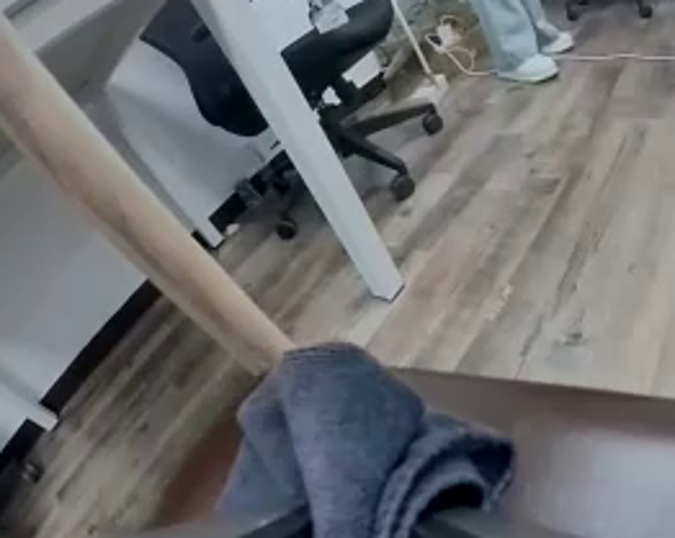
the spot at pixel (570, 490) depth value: 4 in
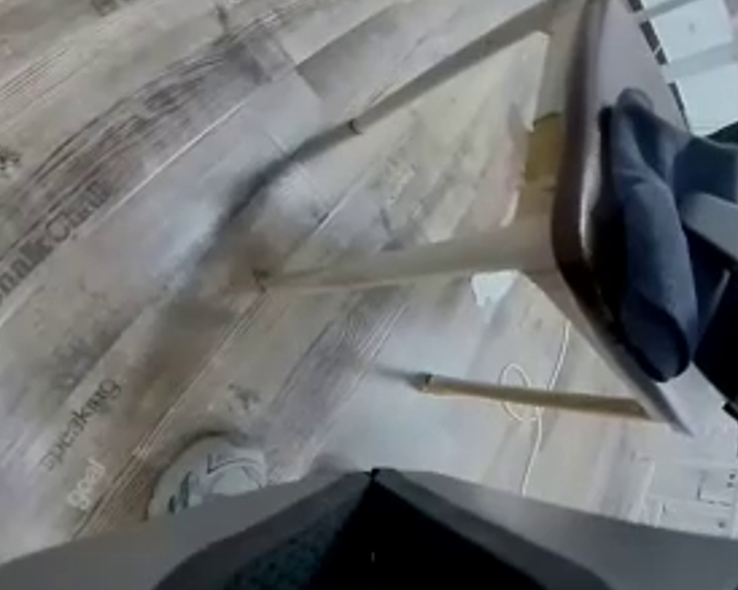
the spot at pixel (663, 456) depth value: 63 in
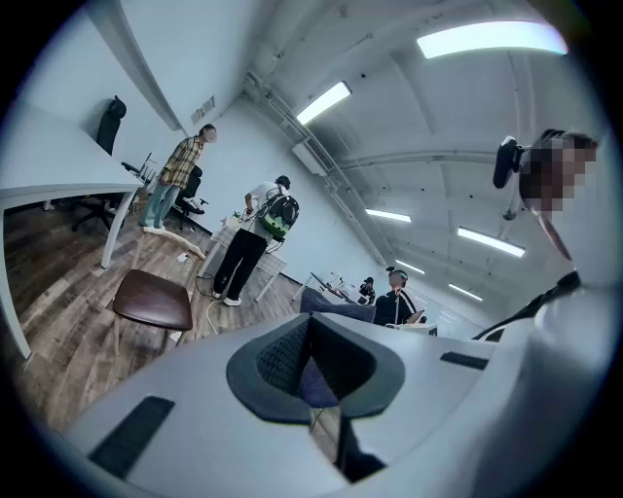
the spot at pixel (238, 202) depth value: 124 in
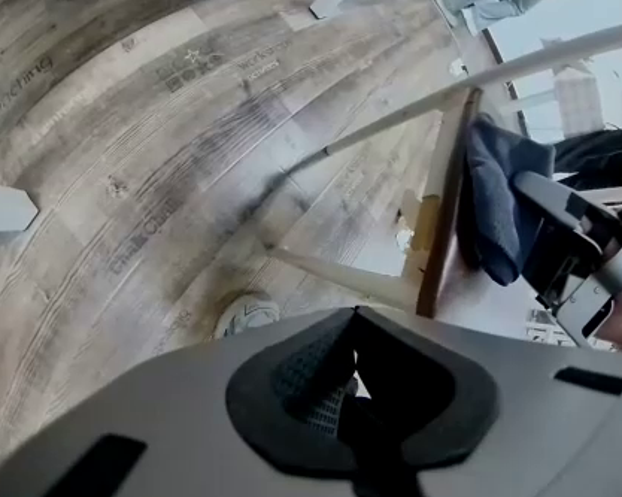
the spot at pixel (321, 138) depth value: 22 in
